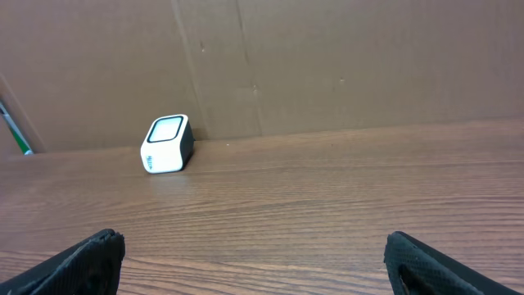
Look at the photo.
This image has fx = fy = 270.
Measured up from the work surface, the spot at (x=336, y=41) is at 19 cm.
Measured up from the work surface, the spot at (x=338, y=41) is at 19 cm.
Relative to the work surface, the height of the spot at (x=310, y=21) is 24 cm.
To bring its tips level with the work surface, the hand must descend 19 cm.
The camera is 26 cm above the work surface.
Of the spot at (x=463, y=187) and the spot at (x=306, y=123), the spot at (x=306, y=123) is higher.
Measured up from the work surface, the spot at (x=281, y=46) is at 20 cm.
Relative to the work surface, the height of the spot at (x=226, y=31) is 25 cm.
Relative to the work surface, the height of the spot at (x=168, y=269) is 0 cm.
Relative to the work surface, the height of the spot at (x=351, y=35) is 20 cm.
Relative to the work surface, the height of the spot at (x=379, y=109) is 4 cm.
